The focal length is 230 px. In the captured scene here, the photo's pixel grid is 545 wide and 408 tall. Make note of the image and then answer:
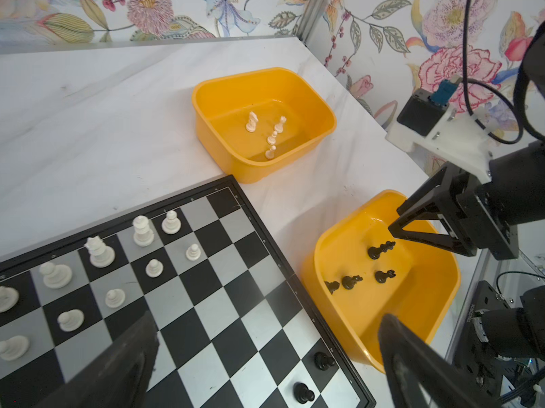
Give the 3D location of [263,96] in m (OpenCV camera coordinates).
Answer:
(-0.019, -0.203, 0.455)

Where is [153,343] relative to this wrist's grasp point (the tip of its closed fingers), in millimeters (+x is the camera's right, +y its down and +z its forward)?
(-46, 4, -2)

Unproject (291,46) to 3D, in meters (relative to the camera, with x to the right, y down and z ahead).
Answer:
(0.053, -0.419, 0.639)

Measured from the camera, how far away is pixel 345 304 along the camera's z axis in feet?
1.083

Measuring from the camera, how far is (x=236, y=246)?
0.291 meters

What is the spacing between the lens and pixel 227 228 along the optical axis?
0.976ft

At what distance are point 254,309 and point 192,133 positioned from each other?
27.2 centimetres

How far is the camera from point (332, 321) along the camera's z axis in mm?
272

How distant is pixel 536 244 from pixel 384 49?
57.4cm

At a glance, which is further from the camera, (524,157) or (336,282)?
(336,282)

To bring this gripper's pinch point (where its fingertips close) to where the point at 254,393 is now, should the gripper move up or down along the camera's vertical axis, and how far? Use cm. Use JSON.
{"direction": "down", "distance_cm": 12.5}

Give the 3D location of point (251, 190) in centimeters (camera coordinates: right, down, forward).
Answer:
(-3.4, -2.0, 36.4)

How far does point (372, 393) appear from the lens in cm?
29.1

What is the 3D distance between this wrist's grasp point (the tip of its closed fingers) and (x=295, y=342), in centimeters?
19.8

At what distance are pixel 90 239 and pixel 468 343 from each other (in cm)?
53.1

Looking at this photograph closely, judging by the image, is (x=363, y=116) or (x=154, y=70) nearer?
(x=154, y=70)

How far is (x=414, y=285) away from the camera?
0.388m

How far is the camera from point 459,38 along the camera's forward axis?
1.638ft

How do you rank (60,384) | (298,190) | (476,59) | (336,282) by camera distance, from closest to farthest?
1. (60,384)
2. (336,282)
3. (298,190)
4. (476,59)

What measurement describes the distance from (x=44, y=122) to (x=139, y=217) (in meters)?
0.216

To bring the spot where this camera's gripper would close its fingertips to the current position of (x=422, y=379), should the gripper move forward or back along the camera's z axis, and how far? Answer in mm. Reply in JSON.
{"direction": "back", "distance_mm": 23}

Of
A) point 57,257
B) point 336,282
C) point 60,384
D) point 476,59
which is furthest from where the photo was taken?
point 476,59

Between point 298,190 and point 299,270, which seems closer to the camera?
point 299,270

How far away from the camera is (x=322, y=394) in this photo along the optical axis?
0.252 metres

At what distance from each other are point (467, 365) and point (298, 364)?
28.7 cm

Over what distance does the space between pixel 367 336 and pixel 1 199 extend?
0.461m

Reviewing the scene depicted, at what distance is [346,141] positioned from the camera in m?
0.520
